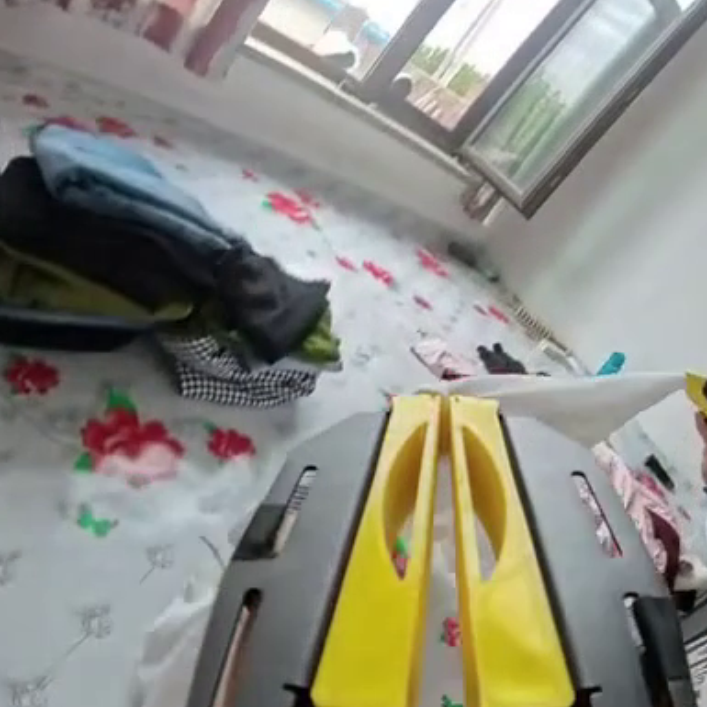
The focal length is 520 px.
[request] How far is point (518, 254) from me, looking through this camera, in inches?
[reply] 97.2 inches.
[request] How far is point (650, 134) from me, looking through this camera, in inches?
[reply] 77.1 inches.
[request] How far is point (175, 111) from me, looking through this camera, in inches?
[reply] 62.6 inches.
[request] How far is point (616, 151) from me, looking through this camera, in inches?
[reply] 82.0 inches.
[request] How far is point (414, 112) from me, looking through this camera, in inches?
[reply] 85.8 inches.
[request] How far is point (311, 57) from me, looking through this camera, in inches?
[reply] 72.3 inches.
